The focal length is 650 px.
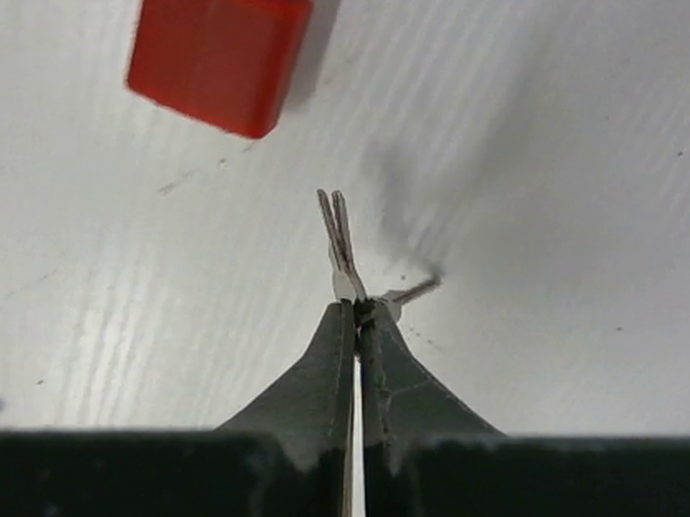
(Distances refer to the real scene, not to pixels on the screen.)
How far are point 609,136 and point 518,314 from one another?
5.6 centimetres

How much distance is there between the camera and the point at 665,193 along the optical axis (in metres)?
0.157

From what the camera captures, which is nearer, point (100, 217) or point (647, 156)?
point (647, 156)

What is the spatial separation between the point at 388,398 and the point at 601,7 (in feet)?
0.331

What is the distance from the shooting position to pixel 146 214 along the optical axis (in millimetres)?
182

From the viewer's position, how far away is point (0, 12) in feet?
0.515

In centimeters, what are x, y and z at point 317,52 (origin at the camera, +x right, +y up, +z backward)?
(-0.6, 4.9, -15.1)

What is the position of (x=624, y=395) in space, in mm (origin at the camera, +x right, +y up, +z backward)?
(84, -41, -193)

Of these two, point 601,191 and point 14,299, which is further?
point 14,299

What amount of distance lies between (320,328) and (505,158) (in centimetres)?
6.8

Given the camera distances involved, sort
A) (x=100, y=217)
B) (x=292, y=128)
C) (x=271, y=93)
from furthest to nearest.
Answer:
(x=100, y=217)
(x=292, y=128)
(x=271, y=93)

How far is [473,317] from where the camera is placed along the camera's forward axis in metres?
0.185

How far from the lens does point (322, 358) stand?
0.350 ft

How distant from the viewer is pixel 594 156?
15.5 centimetres

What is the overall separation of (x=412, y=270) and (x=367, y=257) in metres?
0.013

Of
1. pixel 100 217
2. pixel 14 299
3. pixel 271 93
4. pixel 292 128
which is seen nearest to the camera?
pixel 271 93

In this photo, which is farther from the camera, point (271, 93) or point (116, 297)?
point (116, 297)

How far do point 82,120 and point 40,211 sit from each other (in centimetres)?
3.4

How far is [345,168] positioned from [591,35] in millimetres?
66

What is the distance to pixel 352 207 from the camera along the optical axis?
0.563ft

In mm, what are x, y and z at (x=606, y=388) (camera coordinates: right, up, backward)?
(79, -39, -192)

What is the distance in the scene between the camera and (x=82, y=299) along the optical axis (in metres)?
0.202

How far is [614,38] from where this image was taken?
0.140 m
